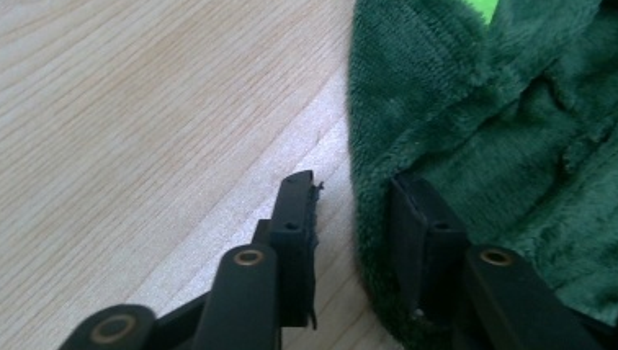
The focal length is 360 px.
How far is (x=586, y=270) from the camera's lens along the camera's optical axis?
82 mm

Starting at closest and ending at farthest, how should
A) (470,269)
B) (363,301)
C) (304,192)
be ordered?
(470,269) < (304,192) < (363,301)

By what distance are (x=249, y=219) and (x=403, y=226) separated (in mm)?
51

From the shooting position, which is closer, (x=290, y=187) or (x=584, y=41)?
(x=290, y=187)

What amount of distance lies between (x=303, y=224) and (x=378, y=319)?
0.166 feet

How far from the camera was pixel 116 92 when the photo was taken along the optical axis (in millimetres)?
121

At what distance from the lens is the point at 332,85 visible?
0.121 metres

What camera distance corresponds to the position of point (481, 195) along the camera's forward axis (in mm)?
91

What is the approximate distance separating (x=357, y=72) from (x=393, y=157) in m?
0.026

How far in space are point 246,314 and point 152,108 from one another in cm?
8.9

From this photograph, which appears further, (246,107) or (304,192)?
(246,107)

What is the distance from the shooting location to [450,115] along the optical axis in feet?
0.295

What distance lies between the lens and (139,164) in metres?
0.116

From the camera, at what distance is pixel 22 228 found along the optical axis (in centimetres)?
11.3

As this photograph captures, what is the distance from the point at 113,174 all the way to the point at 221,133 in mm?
37

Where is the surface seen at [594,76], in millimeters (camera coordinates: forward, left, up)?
(111, -91, 32)

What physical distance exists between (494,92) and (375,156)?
0.136ft

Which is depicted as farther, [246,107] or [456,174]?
[246,107]

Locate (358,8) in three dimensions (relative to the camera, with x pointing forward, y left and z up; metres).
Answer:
(0.099, -0.014, 0.046)

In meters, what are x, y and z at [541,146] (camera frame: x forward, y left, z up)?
(0.105, -0.070, 0.009)

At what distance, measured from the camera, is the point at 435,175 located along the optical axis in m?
0.093

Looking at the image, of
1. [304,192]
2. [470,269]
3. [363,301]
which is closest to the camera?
[470,269]

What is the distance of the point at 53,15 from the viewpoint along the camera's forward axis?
12.7 centimetres
